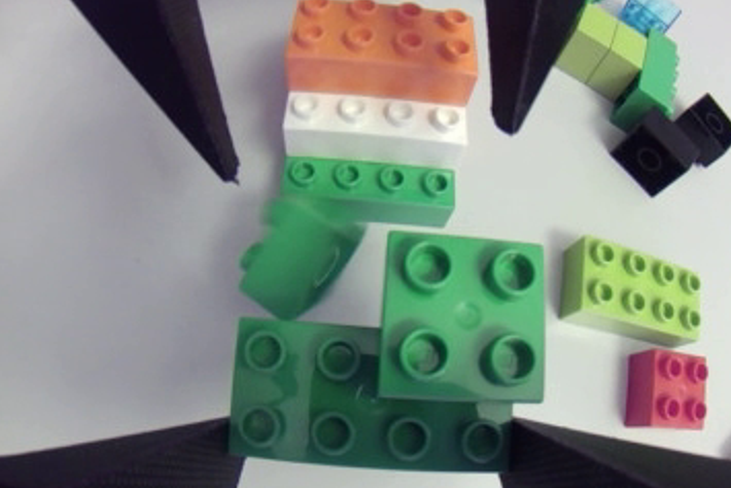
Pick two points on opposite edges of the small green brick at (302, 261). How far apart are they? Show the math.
Physical size ≈ 2.4 cm
Edges: (261, 238), (334, 280)
Size in the image = √((334 − 261)² + (280 − 238)²) = 84 px
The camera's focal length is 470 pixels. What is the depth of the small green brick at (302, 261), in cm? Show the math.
Depth = focal length × physical size / size in the image = 470 × 2.4 / 84 = 13.4 cm
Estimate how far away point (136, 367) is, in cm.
16.0
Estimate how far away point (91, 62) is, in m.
0.191
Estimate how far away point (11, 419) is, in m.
0.148
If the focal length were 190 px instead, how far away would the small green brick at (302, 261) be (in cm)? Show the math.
Depth = focal length × physical size / size in the image = 190 × 2.4 / 84 = 5.4 cm
